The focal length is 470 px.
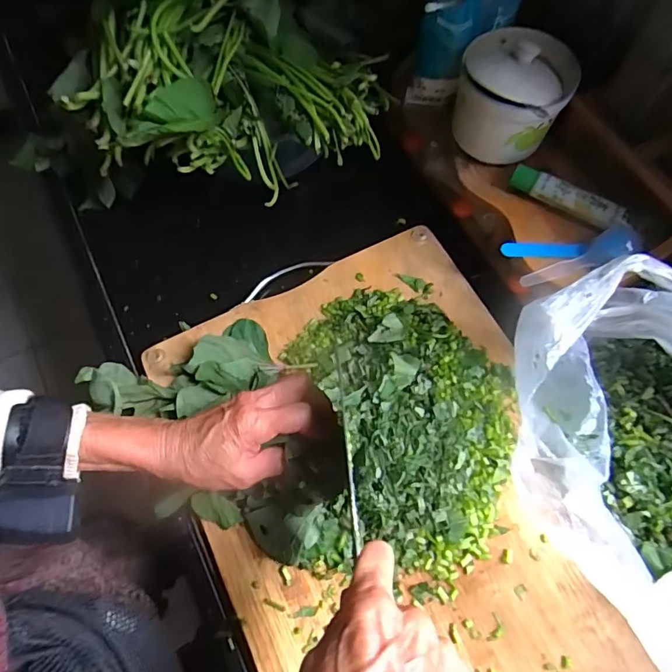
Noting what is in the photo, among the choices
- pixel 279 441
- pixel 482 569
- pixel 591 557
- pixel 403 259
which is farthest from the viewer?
pixel 403 259

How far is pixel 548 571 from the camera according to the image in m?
0.383

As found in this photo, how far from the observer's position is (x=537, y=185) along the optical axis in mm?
437

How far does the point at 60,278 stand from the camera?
184.7cm

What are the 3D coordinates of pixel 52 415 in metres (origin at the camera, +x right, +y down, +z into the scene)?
(-0.187, 0.052, 0.310)

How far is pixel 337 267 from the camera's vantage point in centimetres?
49.7

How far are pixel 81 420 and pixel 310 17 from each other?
487mm

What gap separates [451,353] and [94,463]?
11.91 inches

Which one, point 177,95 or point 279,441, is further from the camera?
point 177,95

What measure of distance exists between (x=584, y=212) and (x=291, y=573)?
408 mm

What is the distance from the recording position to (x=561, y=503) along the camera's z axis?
272mm

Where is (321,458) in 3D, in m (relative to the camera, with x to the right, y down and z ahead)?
(-0.010, 0.088, 0.337)

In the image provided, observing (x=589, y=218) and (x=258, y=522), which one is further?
(x=589, y=218)

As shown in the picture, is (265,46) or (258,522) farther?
(265,46)

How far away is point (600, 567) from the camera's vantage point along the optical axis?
0.267 meters

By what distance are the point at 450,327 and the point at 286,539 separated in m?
0.239

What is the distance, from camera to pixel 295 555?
1.194 feet

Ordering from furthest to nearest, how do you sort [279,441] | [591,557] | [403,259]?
[403,259], [279,441], [591,557]

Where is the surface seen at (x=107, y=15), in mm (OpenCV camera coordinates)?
(-217, -303, 443)

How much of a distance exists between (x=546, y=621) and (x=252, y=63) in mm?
546

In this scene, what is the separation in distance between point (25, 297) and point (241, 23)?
1.819 m

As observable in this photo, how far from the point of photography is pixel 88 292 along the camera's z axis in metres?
1.903

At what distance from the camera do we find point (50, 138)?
0.562 m
